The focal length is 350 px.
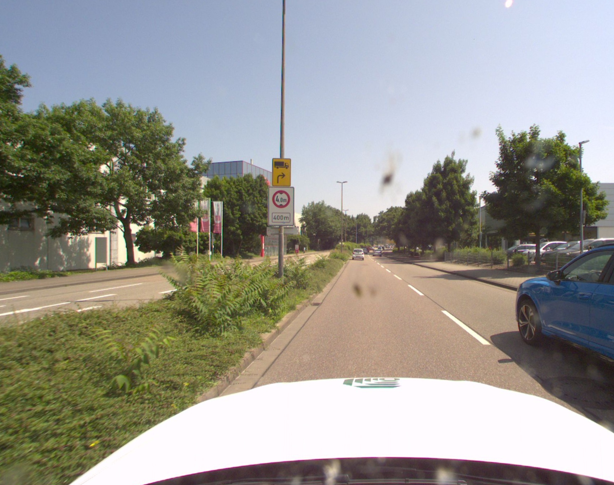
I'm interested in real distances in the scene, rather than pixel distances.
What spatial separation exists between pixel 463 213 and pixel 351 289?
29640 mm

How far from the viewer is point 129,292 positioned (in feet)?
49.0

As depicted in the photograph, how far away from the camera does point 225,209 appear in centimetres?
4819

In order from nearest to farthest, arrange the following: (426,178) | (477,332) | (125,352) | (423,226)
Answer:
(125,352), (477,332), (423,226), (426,178)

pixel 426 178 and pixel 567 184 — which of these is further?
pixel 426 178

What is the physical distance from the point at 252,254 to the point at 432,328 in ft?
181

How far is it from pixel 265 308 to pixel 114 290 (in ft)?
37.2

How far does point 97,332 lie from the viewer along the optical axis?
142 inches

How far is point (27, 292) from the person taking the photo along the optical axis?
17.1 meters

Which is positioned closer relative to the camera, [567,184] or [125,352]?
[125,352]

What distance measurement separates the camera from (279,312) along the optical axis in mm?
7276

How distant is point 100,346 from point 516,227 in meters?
19.0

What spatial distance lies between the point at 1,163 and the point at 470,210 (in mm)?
35224

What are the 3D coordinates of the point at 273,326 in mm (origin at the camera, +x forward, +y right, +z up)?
(6509, -545, -1510)

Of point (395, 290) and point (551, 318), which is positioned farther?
point (395, 290)

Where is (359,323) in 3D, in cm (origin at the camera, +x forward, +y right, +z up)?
(700, 109, -164)

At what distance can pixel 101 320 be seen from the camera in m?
3.75

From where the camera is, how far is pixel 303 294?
32.7 feet

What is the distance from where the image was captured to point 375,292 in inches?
464

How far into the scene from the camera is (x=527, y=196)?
52.6ft

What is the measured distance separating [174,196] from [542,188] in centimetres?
2690

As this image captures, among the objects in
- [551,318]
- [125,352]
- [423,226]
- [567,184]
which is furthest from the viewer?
[423,226]

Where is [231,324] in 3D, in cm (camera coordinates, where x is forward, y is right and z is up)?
(444, -87, -98)
